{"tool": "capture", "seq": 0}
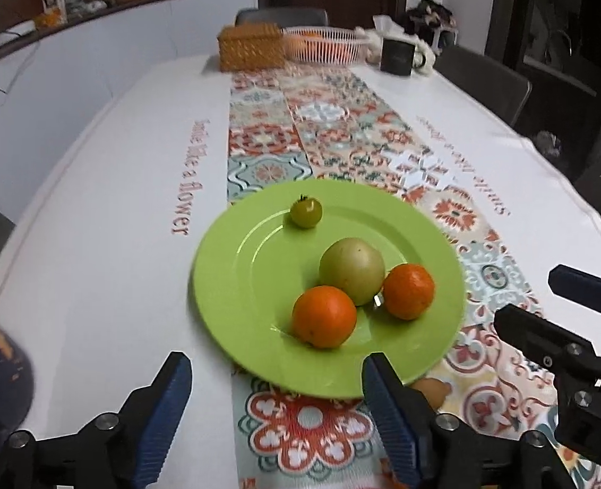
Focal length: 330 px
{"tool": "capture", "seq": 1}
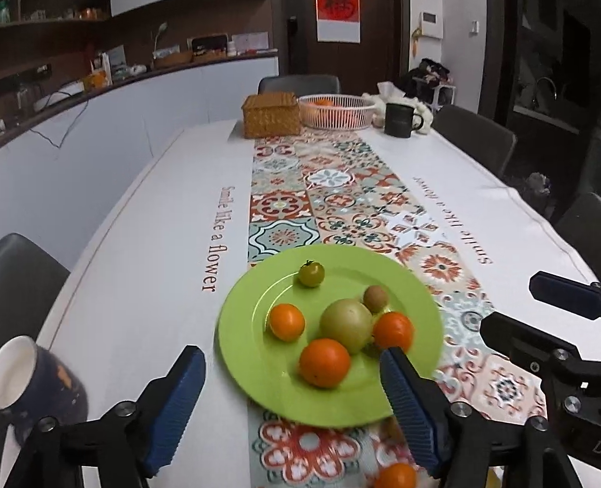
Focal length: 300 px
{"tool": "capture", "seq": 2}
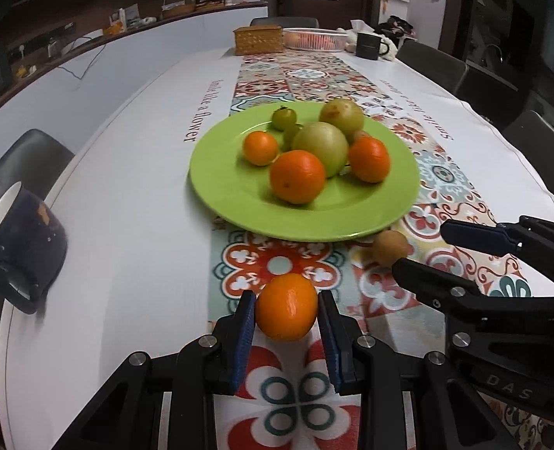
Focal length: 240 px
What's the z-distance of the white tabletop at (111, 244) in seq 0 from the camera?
~289mm.
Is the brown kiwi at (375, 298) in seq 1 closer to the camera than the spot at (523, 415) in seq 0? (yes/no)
No.
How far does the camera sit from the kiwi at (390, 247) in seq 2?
~141mm.
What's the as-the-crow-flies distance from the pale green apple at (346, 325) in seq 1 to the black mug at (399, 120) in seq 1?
~727mm.
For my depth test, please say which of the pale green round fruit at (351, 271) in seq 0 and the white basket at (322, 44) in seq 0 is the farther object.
The white basket.
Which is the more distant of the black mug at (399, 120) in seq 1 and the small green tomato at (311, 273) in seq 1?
The black mug.
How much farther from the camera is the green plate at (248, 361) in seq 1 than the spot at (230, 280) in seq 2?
88mm.
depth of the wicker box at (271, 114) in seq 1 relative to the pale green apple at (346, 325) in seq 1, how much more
~519mm.
